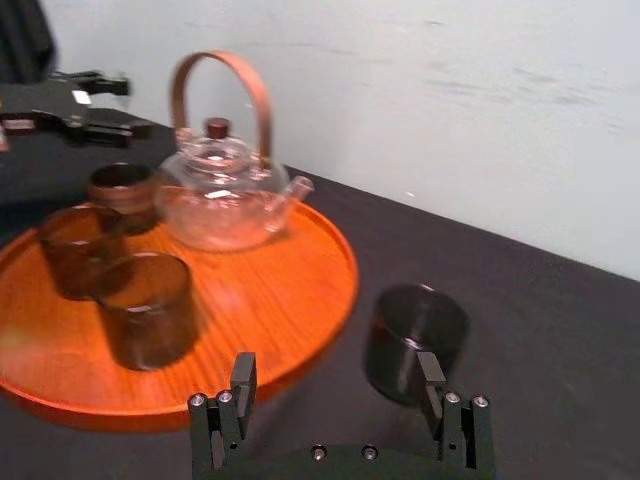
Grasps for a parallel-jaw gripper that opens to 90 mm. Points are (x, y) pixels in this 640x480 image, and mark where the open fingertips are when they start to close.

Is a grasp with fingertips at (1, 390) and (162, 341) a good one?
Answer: No

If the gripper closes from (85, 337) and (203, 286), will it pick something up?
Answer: Yes

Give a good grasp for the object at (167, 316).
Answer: [[79, 325], [208, 295]]

